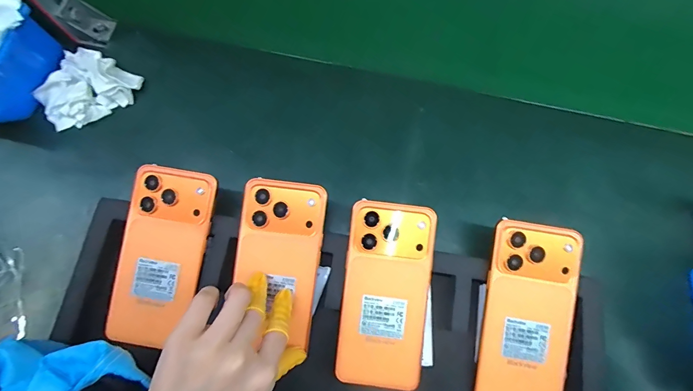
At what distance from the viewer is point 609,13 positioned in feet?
3.586

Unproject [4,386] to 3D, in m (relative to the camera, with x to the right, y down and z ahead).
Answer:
(-0.228, 0.127, 0.232)

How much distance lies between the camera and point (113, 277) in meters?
0.321

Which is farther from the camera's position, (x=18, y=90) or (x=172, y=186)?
(x=18, y=90)

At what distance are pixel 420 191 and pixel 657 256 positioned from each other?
0.829 ft

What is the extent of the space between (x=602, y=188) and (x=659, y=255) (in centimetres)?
8.5

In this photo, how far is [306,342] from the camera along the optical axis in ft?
1.031

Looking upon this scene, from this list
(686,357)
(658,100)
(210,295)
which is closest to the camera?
(210,295)

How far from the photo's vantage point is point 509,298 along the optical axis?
31.1 centimetres

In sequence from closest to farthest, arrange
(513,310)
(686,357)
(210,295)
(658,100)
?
(210,295)
(513,310)
(686,357)
(658,100)

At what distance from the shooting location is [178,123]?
38.5 centimetres

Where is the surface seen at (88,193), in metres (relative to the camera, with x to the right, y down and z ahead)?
(-0.275, -0.003, 0.372)

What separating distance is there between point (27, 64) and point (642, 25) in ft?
4.831

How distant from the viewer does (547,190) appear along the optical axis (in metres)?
0.384

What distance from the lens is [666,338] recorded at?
0.355 meters

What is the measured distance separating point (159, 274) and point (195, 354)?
0.125 metres

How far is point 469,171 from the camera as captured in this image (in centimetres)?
38.7

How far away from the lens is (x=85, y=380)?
9.15 inches

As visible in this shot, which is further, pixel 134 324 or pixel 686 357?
pixel 686 357

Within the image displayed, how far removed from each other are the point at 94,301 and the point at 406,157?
0.333 metres

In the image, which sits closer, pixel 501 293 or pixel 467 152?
pixel 501 293

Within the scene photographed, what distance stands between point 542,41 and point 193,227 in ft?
4.386

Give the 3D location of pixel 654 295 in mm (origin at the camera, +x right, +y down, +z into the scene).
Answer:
(320, 104, 362)
